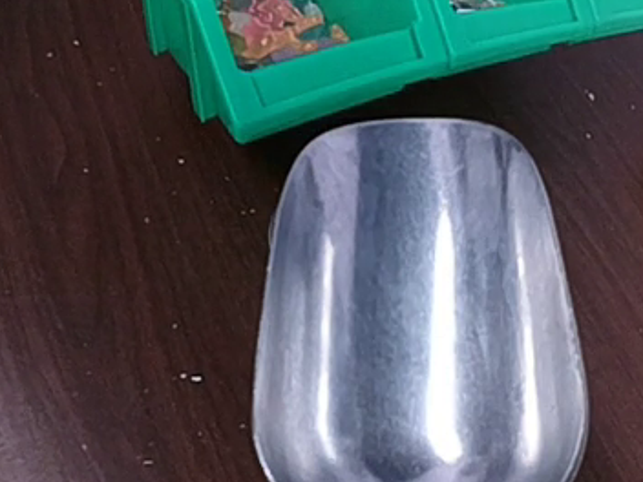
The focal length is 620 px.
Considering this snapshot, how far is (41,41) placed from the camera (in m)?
0.42

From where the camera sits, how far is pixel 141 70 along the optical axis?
423 millimetres

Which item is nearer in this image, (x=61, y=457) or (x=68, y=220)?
(x=61, y=457)

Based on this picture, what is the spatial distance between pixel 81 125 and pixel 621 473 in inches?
16.17

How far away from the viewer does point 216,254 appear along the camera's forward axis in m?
0.36

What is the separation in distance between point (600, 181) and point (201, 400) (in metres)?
0.34

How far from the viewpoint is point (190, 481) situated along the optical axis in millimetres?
290

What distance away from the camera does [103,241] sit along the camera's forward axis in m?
0.35

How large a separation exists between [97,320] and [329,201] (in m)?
0.23

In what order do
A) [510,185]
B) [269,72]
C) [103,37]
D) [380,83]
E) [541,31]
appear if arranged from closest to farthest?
[510,185] < [269,72] < [380,83] < [541,31] < [103,37]

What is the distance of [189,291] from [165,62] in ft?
0.60

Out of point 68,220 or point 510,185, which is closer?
point 510,185

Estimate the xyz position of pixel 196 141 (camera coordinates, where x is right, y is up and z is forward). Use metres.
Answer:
(-0.083, 0.065, 0.399)

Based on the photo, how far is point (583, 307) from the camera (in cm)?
38.7

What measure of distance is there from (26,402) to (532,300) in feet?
0.89

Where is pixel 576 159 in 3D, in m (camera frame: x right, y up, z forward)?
(0.201, 0.066, 0.462)

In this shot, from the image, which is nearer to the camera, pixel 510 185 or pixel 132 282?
pixel 510 185

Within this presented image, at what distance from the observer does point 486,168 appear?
0.480 feet

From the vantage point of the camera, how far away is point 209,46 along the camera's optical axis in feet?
0.87

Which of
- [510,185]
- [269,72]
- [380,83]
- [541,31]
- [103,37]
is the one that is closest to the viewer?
[510,185]

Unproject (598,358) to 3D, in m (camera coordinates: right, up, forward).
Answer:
(0.178, -0.077, 0.368)

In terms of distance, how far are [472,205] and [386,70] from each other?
0.17 metres

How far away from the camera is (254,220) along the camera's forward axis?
376mm
